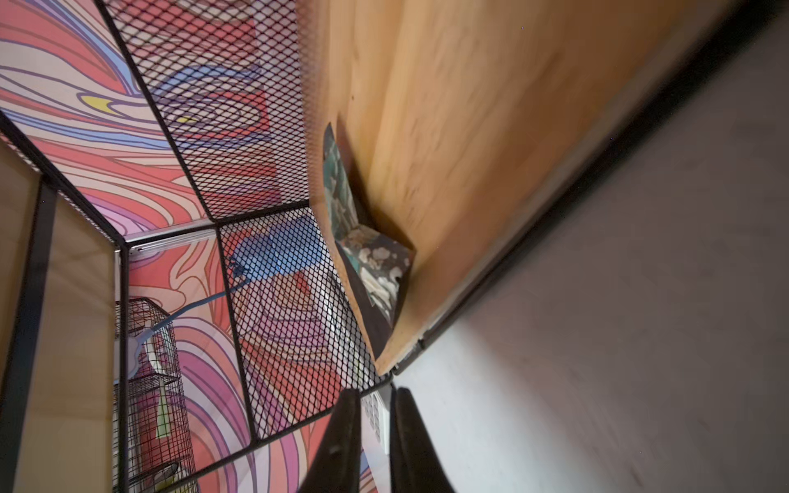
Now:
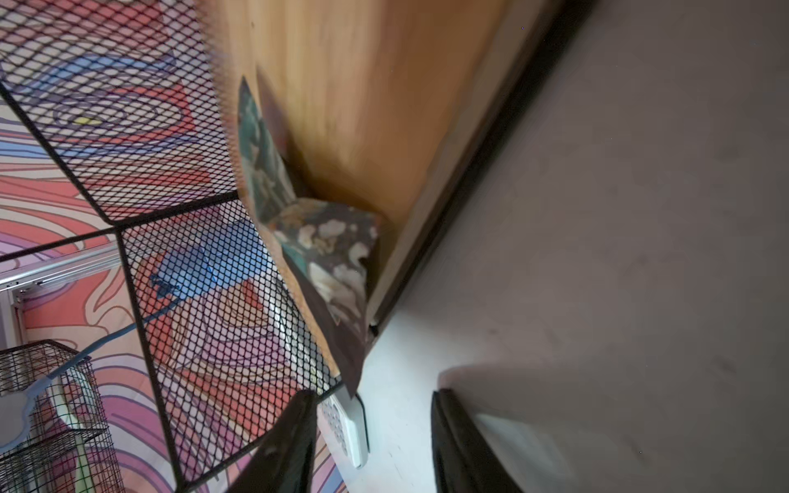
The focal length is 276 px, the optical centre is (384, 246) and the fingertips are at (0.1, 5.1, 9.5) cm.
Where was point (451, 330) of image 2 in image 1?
[491, 351]
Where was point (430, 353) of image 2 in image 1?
[469, 365]
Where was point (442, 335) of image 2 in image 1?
[482, 353]
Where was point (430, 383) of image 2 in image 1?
[465, 390]
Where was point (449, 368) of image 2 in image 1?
[484, 381]
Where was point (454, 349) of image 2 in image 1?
[491, 367]
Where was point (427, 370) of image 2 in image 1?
[465, 378]
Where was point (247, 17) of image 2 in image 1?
[349, 90]
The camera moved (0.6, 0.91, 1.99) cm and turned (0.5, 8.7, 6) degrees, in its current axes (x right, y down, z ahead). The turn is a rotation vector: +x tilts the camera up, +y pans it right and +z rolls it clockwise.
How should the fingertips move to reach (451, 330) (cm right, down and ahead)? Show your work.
Same point in image 1: (491, 351)
Lens distortion: small, but non-square pixels can throw off triangulation
Estimated depth ≈ 8.2 cm
Right of the camera ≈ 2.0 cm
Down from the camera ≈ 2.3 cm
Offset = (right, down, depth) - fingertips = (2.0, 2.3, 8.2) - (0.1, 5.1, 9.5) = (1.9, -2.8, -1.3) cm
Between the fingers? no
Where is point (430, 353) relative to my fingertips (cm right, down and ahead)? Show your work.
Same point in image 1: (469, 365)
Lens distortion: small
Corrected for the turn = (469, 365) rotated by (-0.5, -8.7, -6) degrees = (437, 356)
Disparity in x = 437 - 430 = 7 px, too small to triangulate
Estimated depth ≈ 9.6 cm
Right of the camera ≈ 1.6 cm
Down from the camera ≈ 3.5 cm
Offset = (right, down, depth) - fingertips = (1.6, 3.5, 9.6) - (0.1, 5.1, 9.5) = (1.5, -1.6, 0.1) cm
Between the fingers? maybe
